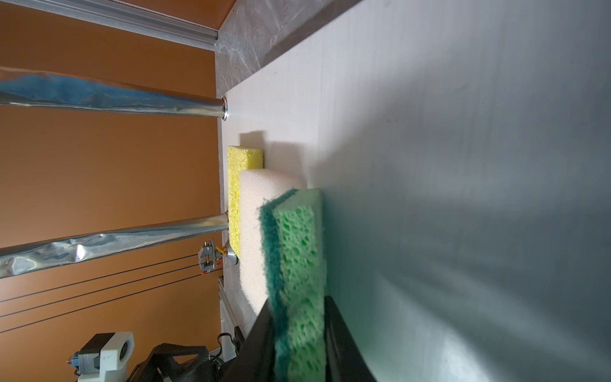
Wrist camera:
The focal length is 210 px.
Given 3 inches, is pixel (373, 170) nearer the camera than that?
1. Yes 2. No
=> 2
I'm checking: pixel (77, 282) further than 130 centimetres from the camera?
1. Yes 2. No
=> 2
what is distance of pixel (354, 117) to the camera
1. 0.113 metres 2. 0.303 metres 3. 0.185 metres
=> 1
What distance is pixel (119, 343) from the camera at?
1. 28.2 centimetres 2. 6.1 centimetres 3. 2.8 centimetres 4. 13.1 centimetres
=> 1
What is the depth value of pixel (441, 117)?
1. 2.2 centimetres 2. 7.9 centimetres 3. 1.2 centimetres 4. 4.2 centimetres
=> 2
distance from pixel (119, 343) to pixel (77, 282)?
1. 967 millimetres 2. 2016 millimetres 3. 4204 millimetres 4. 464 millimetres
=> 4
